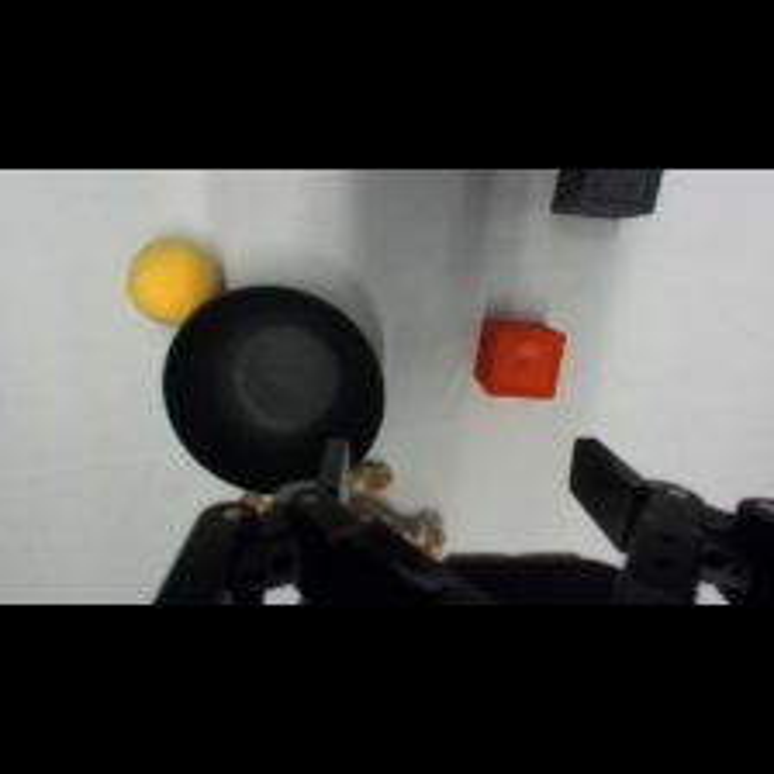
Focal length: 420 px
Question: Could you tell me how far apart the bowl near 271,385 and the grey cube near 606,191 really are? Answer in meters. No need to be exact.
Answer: 0.31m.

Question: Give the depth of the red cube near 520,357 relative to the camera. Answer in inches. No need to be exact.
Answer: 13in.

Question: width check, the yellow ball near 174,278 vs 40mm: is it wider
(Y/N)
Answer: Y.

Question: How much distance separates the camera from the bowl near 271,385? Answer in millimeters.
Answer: 385mm.

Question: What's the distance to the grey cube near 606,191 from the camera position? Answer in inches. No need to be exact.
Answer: 12in.

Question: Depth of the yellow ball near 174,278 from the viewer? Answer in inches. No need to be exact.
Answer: 12in.

